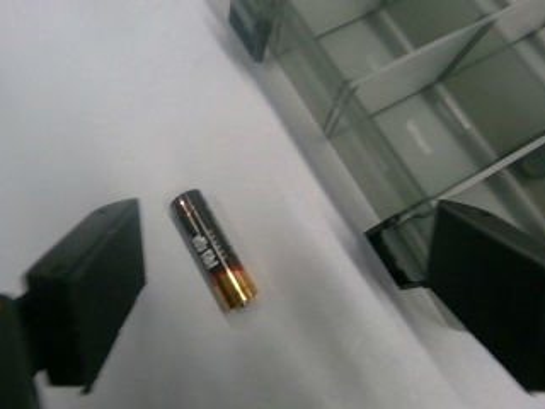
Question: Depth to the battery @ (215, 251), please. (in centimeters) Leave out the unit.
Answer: 14.1

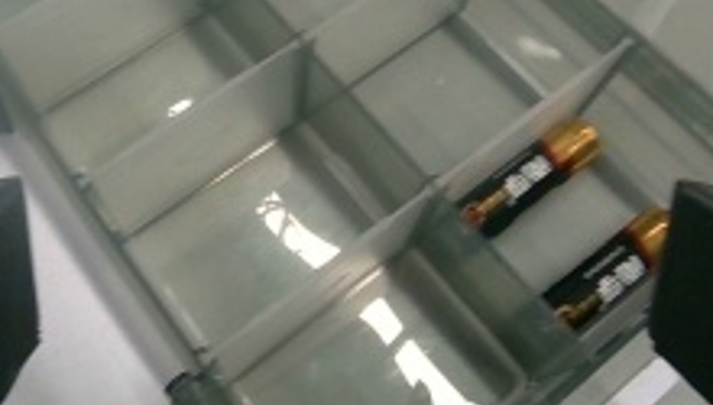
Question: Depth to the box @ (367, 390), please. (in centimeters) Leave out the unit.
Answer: 18.2

